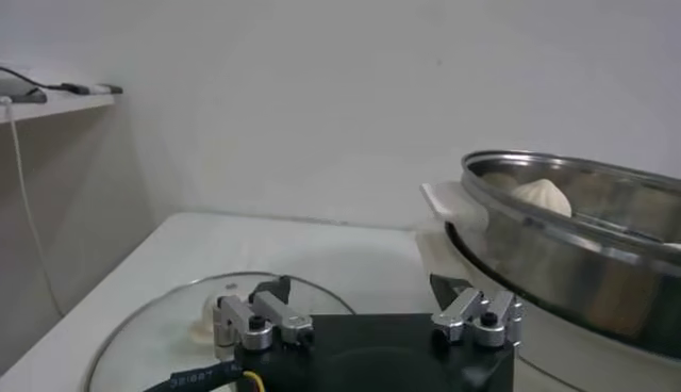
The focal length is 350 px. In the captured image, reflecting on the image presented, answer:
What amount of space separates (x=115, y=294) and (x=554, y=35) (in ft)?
2.560

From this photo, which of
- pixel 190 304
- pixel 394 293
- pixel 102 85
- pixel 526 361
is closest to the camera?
pixel 526 361

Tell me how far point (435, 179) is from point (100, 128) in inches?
24.63

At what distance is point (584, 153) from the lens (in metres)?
0.676

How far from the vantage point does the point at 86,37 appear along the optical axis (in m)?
0.566

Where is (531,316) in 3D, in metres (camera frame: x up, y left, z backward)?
(-0.090, -0.145, -0.267)

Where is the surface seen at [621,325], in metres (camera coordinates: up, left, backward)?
(-0.084, -0.185, -0.230)

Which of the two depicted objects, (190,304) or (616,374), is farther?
(190,304)

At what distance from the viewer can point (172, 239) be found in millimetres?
578

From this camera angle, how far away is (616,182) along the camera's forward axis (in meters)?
0.437

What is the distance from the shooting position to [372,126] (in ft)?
2.102

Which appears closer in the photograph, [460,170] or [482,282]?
[482,282]

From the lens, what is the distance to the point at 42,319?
0.758 metres

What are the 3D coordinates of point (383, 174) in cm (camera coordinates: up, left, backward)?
(4.9, -7.7, -67.6)

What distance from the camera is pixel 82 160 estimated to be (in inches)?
25.18

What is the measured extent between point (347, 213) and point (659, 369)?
0.524 m

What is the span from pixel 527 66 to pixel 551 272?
49.1 cm

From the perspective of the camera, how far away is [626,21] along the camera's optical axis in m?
0.590

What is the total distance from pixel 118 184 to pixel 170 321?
0.382 m

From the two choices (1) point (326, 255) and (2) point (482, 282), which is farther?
(1) point (326, 255)

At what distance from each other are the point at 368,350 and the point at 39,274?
2.834 ft

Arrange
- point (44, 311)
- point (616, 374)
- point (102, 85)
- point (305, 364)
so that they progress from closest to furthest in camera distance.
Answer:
point (305, 364) < point (616, 374) < point (102, 85) < point (44, 311)

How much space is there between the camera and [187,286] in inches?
18.38
